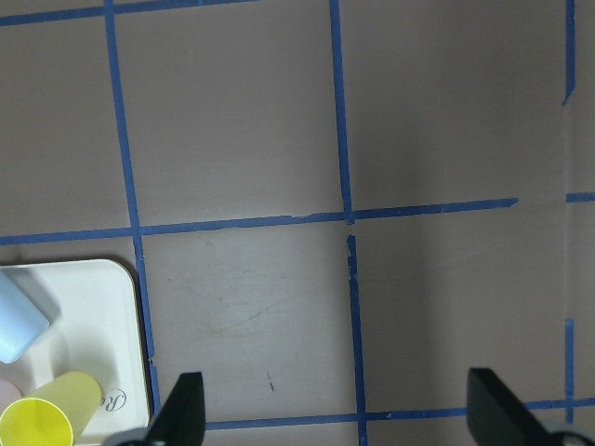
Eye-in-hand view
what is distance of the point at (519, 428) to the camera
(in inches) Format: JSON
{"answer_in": 4.4}

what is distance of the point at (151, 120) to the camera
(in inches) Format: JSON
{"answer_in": 18.6}

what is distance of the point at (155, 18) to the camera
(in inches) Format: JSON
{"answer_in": 18.1}

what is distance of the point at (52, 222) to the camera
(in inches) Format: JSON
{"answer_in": 19.3}

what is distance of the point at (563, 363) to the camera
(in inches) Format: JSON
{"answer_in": 19.4}

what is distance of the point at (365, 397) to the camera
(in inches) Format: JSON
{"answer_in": 19.9}

